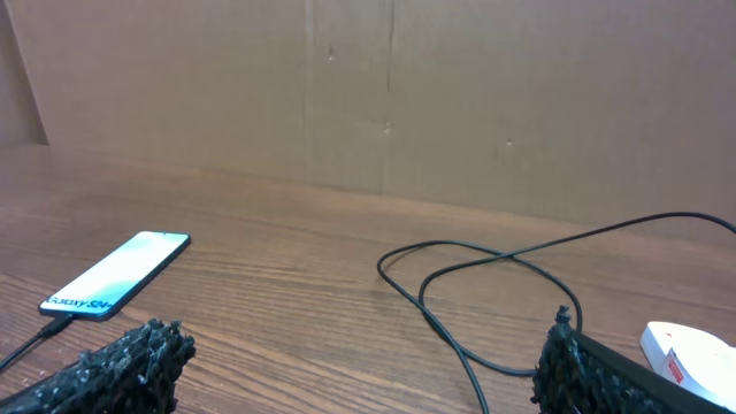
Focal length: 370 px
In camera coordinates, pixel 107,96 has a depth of 77.7 cm.
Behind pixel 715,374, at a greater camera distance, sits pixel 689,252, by 25.1 cm.
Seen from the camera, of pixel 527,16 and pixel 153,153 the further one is pixel 153,153.
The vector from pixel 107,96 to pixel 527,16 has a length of 81.0 cm.
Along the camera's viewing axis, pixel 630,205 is 55.9 cm out.
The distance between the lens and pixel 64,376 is 6.3 cm.
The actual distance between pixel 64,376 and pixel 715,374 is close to 36.7 cm.
